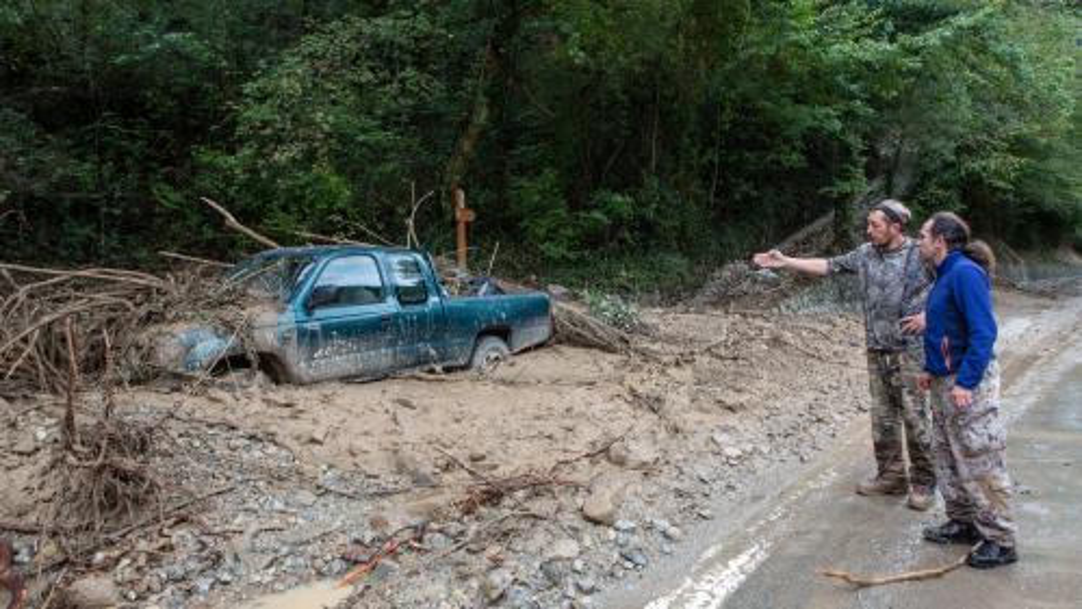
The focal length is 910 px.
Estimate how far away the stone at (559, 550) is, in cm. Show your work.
Endpoints: (546, 548), (580, 548)
Actual size ≈ 19.5 cm
Size in pixels = 580 − 546 = 34 px
Depth = focal length × actual size / size in pixels = 910 × 19.5 / 34 = 521.9 cm
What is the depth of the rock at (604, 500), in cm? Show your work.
Endpoints: (602, 482), (602, 524)
Actual size ≈ 26.9 cm
Size in pixels = 524 − 482 = 42 px
Depth = focal length × actual size / size in pixels = 910 × 26.9 / 42 = 582.8 cm
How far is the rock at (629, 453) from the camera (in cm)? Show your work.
Endpoints: (606, 453), (659, 453)
Actual size ≈ 39.4 cm
Size in pixels = 659 − 606 = 53 px
Depth = focal length × actual size / size in pixels = 910 × 39.4 / 53 = 676.5 cm
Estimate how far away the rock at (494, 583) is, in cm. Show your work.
Endpoints: (510, 571), (483, 599)
Actual size ≈ 20.4 cm
Size in pixels = √((510 − 483)² + (599 − 571)²) = 39 px
Depth = focal length × actual size / size in pixels = 910 × 20.4 / 39 = 476.0 cm
